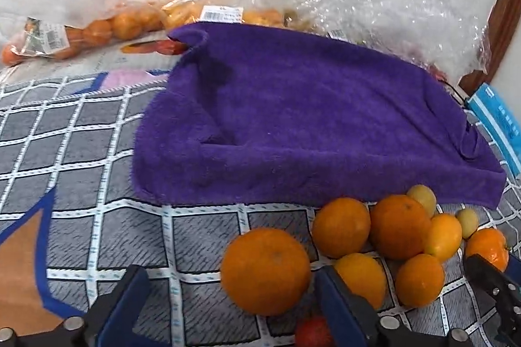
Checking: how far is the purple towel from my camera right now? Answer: 8.0 in.
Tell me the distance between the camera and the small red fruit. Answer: 4.0 in.
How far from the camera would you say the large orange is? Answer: 4.2 in.
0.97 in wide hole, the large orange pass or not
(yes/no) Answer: No.
